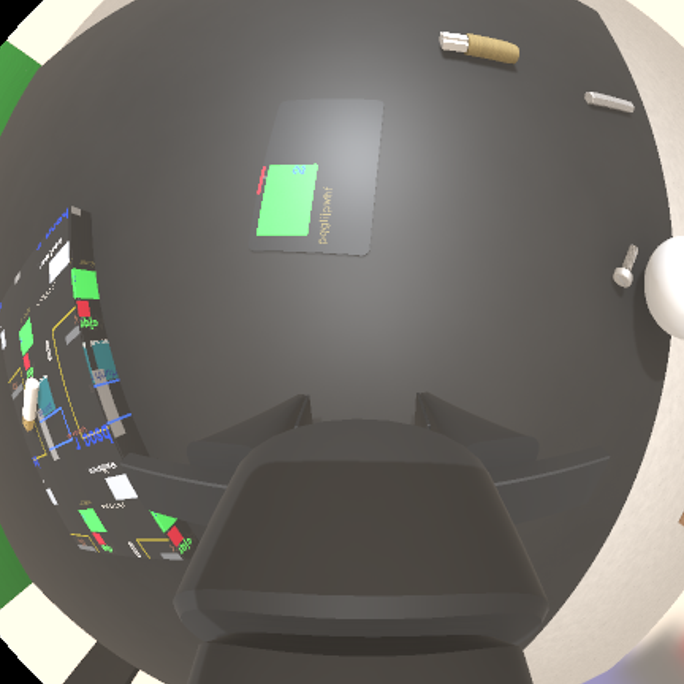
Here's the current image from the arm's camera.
In this image, the depth of the book seen at (x=79, y=399) is roughly 11.9 cm.
Of the plug seen at (x=480, y=46) and the ball seen at (x=681, y=287), the camera is closer to the ball.
The bolt seen at (x=623, y=274) is at a depth of 9.6 cm.
The camera is separated from the card seen at (x=319, y=178) by 11.7 cm.
The 3D distance between the spot at pixel (x=461, y=257) and the book seen at (x=79, y=399) comes to 21.2 cm.
Between the card seen at (x=319, y=178) and the ball seen at (x=681, y=287), the distance is 17.8 cm.
